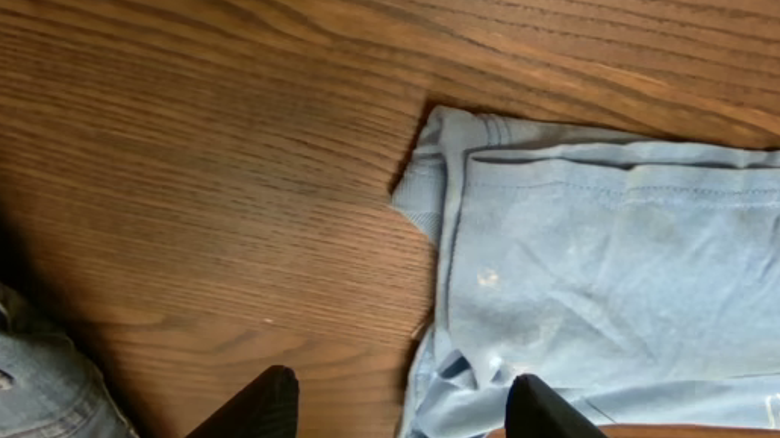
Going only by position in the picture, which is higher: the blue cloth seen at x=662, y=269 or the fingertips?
In the picture, the blue cloth seen at x=662, y=269 appears higher than the fingertips.
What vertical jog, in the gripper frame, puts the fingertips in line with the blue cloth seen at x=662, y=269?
Go 2.0 inches down.
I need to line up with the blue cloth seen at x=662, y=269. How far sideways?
About 4.8 inches to the right, I think.
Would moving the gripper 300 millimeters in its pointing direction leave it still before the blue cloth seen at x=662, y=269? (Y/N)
N
